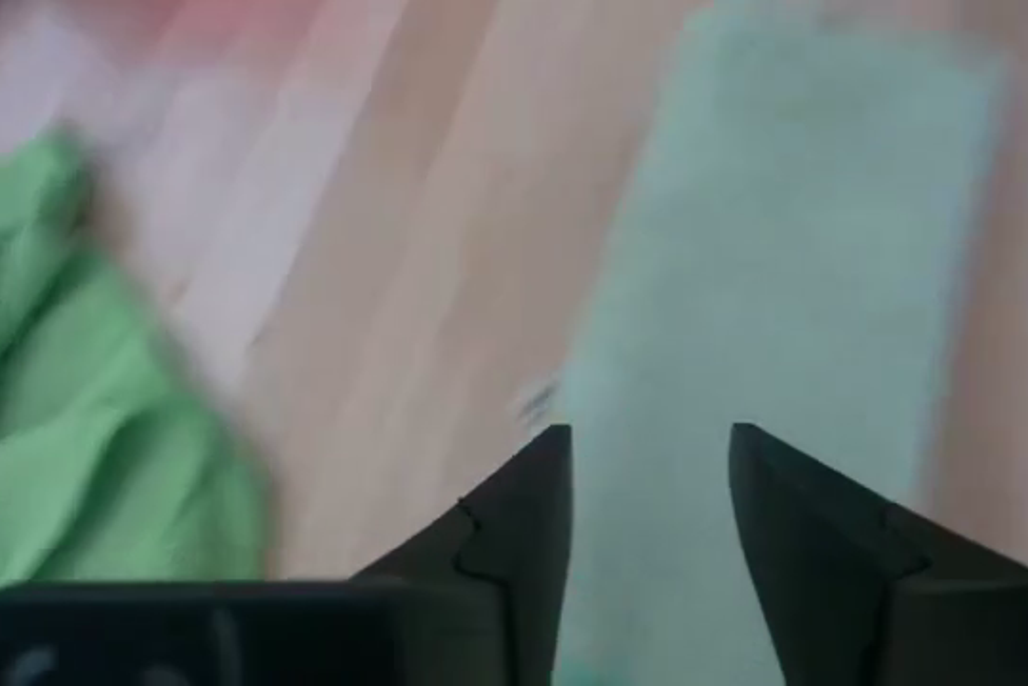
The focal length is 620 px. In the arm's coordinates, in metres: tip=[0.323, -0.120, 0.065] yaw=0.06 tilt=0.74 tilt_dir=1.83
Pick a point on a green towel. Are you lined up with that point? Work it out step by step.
Green towel: pixel (771, 307)
Going straight down, the gripper lands at: (678, 506)
Gap right in the image ≈ 0.032 m
Gap up in the image ≈ 0.060 m
Image right, in the arm's axes = (cos(yaw), sin(yaw)) = (cos(0.06), sin(0.06)) = (0.998, 0.060)
Image up, in the arm's axes = (-sin(yaw), cos(yaw)) = (-0.060, 0.998)
Move = gap right × image right + gap up × image up = 0.032 × (0.998, 0.060) + 0.060 × (-0.060, 0.998) = (0.028, 0.062) m
Goal = tip + move = (0.323, -0.120) + (0.028, 0.062) = (0.351, -0.058) m
Distance to move = √(0.028² + 0.062²) = 0.068 m
Lined up (within 0.02 m)? 0.068 ≥ 0.02, so no
